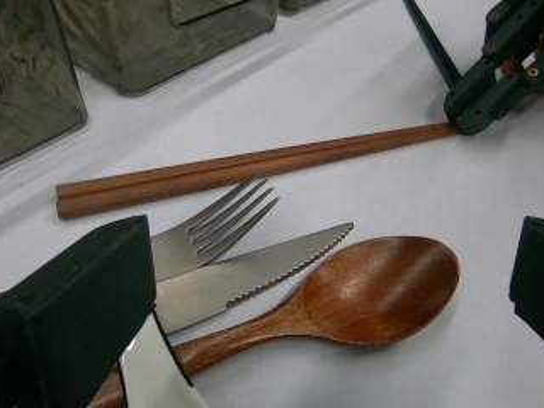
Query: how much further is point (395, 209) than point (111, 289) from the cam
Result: The extra depth of point (395, 209) over point (111, 289) is 4.5 inches.
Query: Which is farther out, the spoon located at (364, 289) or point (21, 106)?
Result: Of the spoon located at (364, 289) and point (21, 106), the one with the larger depth is point (21, 106).
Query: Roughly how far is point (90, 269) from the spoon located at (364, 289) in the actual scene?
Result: The segment joining point (90, 269) and the spoon located at (364, 289) has a length of 4.0 inches.
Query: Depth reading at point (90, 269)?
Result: The camera depth at point (90, 269) is 2.5 inches.
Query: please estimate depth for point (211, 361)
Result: In this image, the depth of point (211, 361) is roughly 4.6 inches.
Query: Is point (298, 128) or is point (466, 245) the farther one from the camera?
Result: From the camera's viewpoint, the farther of point (298, 128) and point (466, 245) is point (298, 128).
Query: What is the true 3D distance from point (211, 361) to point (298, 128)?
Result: The straight-line distance between point (211, 361) and point (298, 128) is 5.6 inches.
